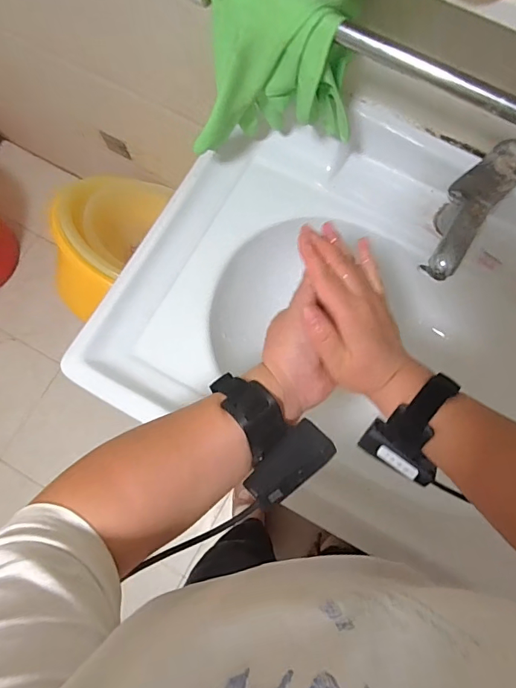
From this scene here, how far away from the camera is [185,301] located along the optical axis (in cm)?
57.8

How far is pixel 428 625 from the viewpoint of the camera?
0.241 m

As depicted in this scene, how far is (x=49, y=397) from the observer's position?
4.502 feet

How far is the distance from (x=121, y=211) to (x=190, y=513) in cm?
84.6

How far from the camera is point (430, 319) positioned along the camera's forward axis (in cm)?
63.9

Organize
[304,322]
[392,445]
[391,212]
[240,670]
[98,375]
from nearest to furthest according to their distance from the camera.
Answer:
[240,670] < [304,322] < [392,445] < [98,375] < [391,212]

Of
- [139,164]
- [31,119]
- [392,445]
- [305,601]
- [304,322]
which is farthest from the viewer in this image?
[31,119]

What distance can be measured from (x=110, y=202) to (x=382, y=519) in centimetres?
85.0

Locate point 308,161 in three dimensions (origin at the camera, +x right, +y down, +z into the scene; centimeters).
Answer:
(6.7, -24.4, 59.4)

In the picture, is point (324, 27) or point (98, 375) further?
point (98, 375)

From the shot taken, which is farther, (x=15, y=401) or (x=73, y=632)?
(x=15, y=401)

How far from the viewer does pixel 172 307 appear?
574 millimetres

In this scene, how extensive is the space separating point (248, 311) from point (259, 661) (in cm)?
43.6

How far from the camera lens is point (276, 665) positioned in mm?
212

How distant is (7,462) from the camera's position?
1.297 meters

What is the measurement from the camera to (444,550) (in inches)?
18.84

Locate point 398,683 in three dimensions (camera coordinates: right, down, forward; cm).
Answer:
(6.6, 15.8, 21.2)

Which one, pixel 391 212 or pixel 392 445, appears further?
pixel 391 212

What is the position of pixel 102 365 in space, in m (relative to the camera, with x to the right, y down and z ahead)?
(-0.183, 0.025, 0.536)

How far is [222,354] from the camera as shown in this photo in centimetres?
59.1

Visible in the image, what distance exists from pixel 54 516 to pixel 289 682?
0.536 feet

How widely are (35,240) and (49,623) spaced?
133.3 cm

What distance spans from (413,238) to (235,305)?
25.3 centimetres
